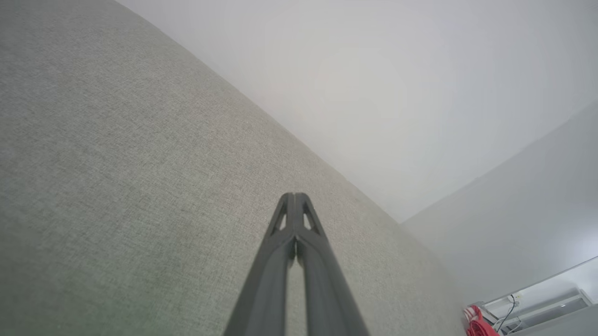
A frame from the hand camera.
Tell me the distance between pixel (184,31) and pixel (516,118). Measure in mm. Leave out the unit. 916
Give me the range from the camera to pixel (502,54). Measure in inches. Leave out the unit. 20.5
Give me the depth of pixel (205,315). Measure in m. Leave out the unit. 0.154
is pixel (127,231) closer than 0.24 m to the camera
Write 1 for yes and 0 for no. 1
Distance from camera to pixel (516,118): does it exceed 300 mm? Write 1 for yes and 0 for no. 1
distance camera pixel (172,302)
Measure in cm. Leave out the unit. 14.6
